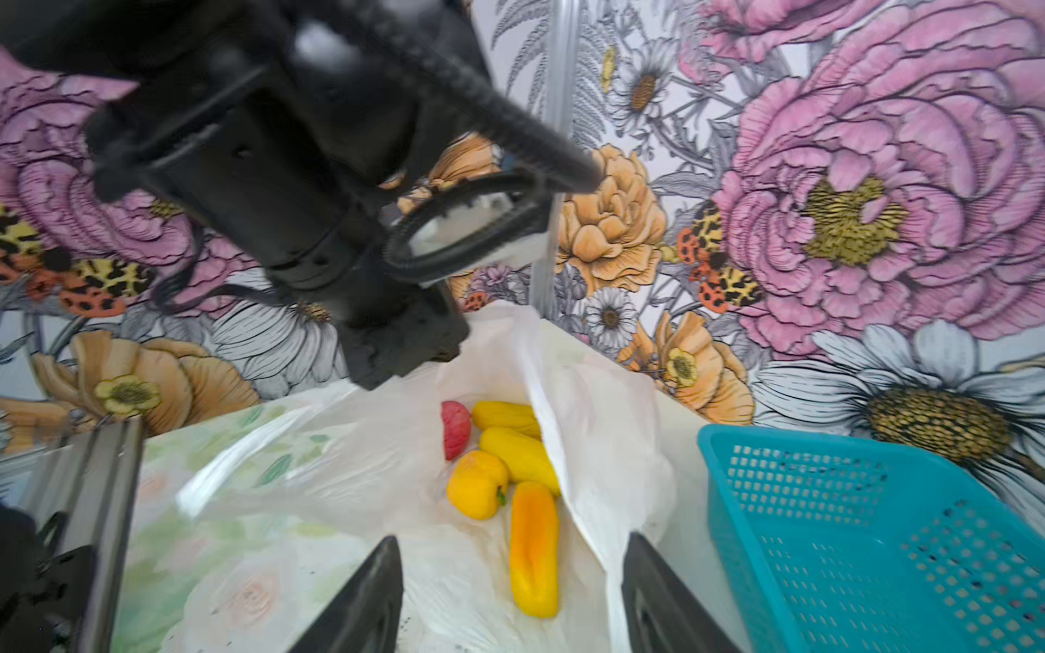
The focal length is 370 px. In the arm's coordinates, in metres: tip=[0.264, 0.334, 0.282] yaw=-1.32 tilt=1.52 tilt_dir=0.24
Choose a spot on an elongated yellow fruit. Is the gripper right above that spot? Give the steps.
Elongated yellow fruit: at (535, 518)
Going straight down, the gripper lands: below the picture
Offset right in the picture ≈ 0.039 m
Offset up in the picture ≈ 0.185 m
Picture right, in the arm's axes = (cos(yaw), sin(yaw)) = (cos(-1.32), sin(-1.32)) = (0.248, -0.969)
Picture up, in the arm's axes = (-sin(yaw), cos(yaw)) = (0.969, 0.248)
Move = offset right · picture right + offset up · picture up = 0.039 · (0.248, -0.969) + 0.185 · (0.969, 0.248) = (0.189, 0.008) m
Goal = tip + move = (0.264, 0.334) + (0.189, 0.008) = (0.453, 0.342) m
Distance to move = √(0.189² + 0.008²) = 0.189 m
Lined up (within 0.02 m)? 0.189 ≥ 0.02, so no
